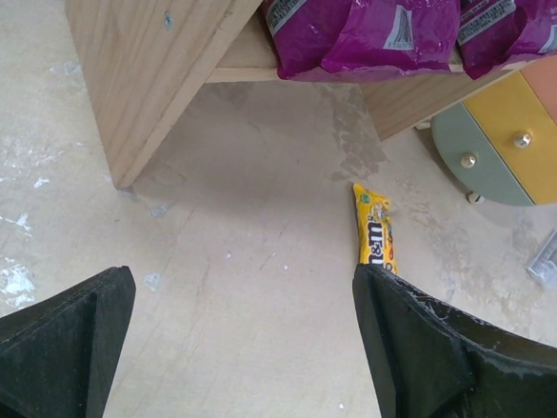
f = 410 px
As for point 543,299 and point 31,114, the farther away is point 543,299.
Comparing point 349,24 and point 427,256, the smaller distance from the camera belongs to point 349,24.
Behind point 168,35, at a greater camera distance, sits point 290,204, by 26 centimeters.
